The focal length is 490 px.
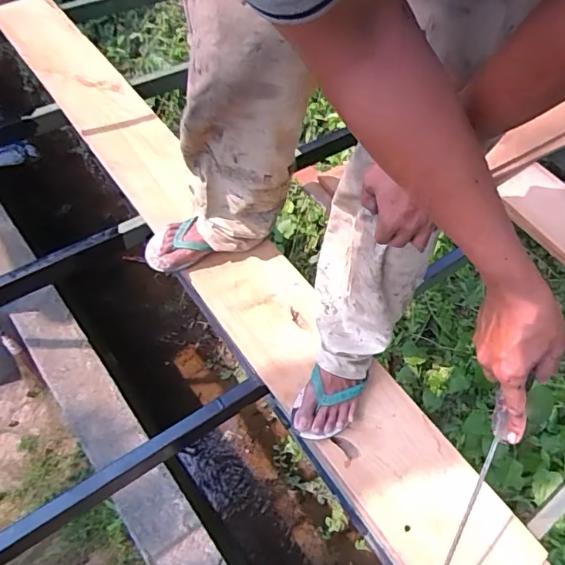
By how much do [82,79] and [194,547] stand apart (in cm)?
219.7

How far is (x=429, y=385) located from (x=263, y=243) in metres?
0.802

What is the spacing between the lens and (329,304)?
0.858m

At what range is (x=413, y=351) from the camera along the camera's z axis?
1.569 meters

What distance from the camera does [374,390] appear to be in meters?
0.897

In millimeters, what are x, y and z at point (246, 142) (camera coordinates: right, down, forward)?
(-51, -212, 769)

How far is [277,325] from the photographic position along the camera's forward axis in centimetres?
99.6

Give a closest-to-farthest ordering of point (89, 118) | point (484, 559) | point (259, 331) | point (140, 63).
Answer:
1. point (484, 559)
2. point (259, 331)
3. point (89, 118)
4. point (140, 63)

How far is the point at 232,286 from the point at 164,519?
2.049m

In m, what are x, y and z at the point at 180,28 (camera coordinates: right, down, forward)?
(-0.446, -1.153, 2.330)

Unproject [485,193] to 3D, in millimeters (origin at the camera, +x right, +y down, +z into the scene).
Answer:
(169, -74, 392)

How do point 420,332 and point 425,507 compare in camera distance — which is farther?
point 420,332

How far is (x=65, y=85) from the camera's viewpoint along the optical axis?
57.00 inches

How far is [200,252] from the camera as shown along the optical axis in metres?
1.038

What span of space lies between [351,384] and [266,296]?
0.887 ft

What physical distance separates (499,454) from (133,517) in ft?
6.260

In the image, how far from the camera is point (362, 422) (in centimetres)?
86.6

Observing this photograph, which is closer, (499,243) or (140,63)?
(499,243)

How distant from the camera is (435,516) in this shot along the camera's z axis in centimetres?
77.2

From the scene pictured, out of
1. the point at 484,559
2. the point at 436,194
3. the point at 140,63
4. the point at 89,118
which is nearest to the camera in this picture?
the point at 436,194

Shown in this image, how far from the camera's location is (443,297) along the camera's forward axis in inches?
58.02

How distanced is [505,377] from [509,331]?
48mm

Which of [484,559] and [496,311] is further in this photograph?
[484,559]
